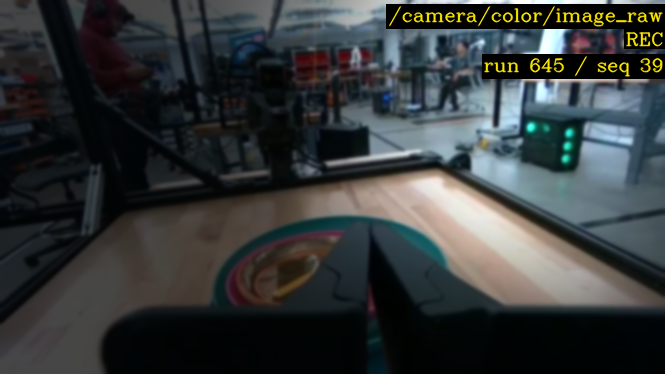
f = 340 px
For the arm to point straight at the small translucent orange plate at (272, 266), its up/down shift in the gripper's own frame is 6.5 inches down.
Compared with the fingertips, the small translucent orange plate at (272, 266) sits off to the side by 3.2 inches to the left.
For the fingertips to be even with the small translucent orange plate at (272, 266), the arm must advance 9.2 inches.
